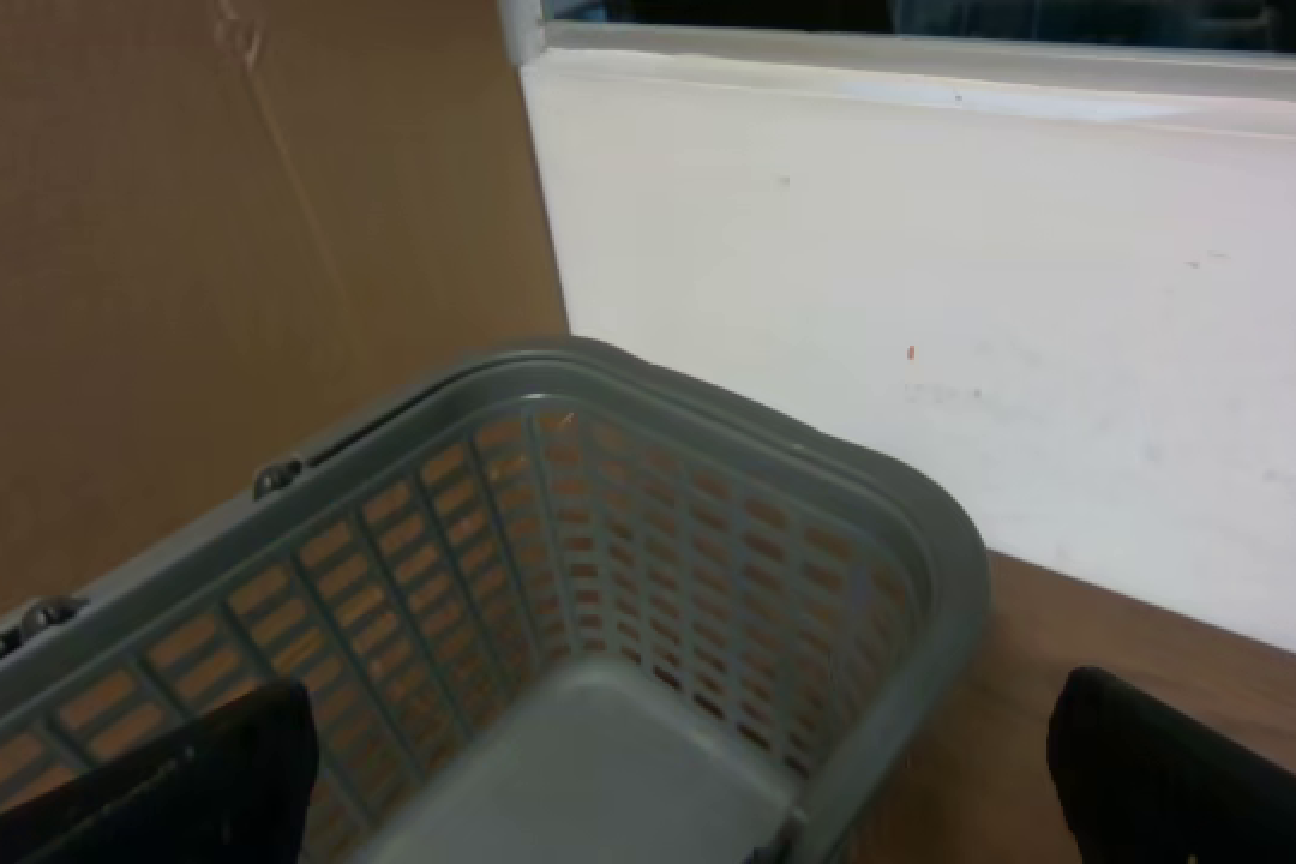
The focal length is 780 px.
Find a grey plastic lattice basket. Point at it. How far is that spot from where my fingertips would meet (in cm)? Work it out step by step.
Where the fingertips would meet: pixel (673, 708), depth ≈ 9.5 cm
Grey plastic lattice basket: pixel (618, 601), depth ≈ 50.2 cm
Forward = object depth - fingertip depth = 50.2 - 9.5 = 40.7 cm
Right of the fingertips ≈ -4.0 cm
Down from the fingertips ≈ 7.4 cm
Straight-line distance = √(forward² + right² + down²) = √(40.7² + (-4.0)² + 7.4²) = 41.6 cm
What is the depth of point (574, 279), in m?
0.77
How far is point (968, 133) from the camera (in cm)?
49.1
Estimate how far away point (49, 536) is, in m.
0.44
